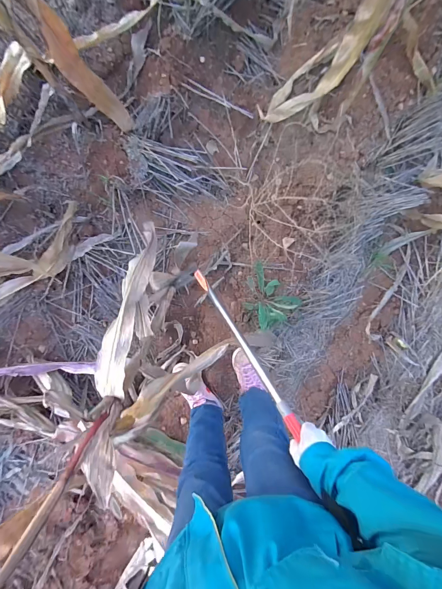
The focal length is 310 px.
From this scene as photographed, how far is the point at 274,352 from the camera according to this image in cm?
115.2

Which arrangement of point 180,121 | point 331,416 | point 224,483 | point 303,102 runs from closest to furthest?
1. point 224,483
2. point 303,102
3. point 180,121
4. point 331,416

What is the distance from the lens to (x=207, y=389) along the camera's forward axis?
1.109m

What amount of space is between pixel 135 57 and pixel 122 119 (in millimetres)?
288

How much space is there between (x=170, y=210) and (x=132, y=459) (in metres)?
0.884

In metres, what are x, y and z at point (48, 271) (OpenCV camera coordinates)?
(-0.573, -0.076, 1.032)

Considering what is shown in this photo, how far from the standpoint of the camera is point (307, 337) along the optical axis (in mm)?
1213

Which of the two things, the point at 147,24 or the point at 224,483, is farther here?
the point at 147,24

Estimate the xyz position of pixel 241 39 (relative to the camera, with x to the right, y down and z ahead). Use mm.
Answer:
(78, -965, 1174)

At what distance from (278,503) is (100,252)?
96.0 centimetres

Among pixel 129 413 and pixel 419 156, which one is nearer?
pixel 129 413

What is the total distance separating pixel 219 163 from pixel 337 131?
0.445m

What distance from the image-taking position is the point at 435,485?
123.6 centimetres

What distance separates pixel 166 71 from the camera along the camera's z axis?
1.071 meters

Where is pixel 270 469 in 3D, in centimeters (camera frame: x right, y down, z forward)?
(10.1, 35.6, 63.1)

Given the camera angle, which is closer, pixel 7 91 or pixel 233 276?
pixel 7 91

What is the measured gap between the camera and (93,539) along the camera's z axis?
3.908 feet

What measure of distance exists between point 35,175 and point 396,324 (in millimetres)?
1484

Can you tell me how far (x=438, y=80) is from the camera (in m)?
1.177

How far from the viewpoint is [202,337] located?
1.147 metres

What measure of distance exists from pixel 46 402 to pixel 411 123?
5.247 feet

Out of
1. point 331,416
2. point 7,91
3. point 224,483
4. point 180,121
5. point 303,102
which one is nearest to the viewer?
point 224,483

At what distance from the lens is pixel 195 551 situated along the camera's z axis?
41.6 cm
